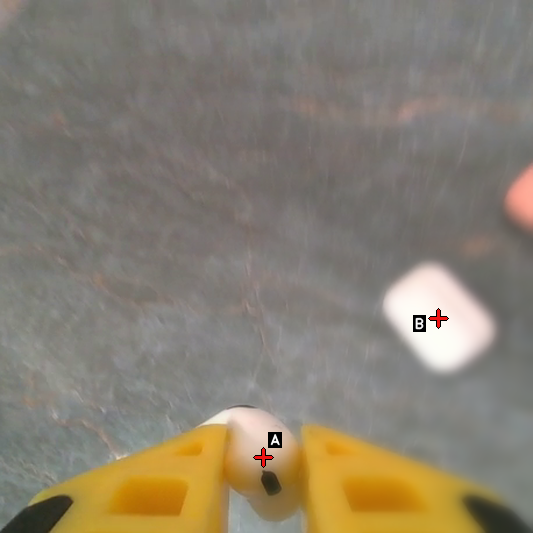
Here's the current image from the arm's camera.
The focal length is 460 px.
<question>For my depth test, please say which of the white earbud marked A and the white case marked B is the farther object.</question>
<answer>the white case</answer>
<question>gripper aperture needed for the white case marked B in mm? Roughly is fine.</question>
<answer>60 millimeters</answer>
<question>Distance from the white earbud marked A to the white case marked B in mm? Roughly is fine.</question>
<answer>199 millimeters</answer>
